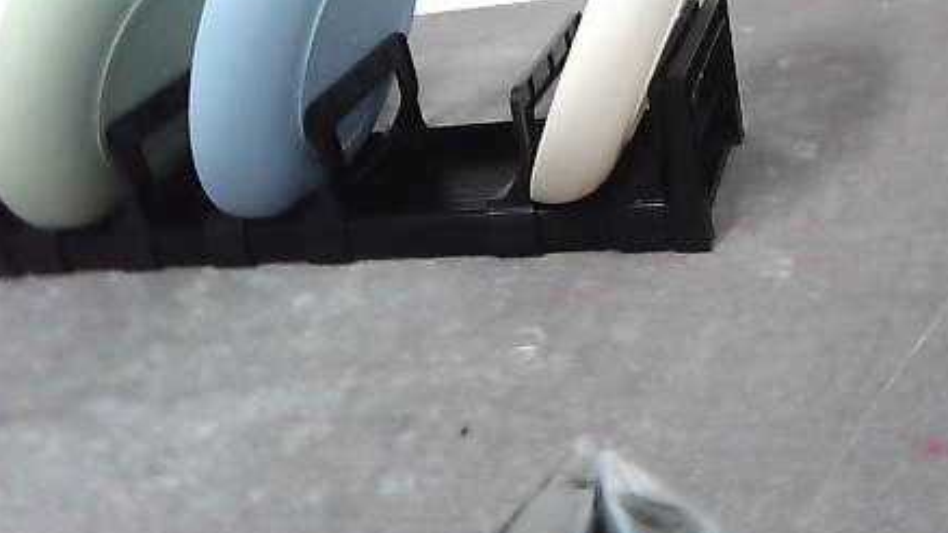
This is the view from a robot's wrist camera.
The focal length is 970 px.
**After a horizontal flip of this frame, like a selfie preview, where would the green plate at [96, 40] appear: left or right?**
right

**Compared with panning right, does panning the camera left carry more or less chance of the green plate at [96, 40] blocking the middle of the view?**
more

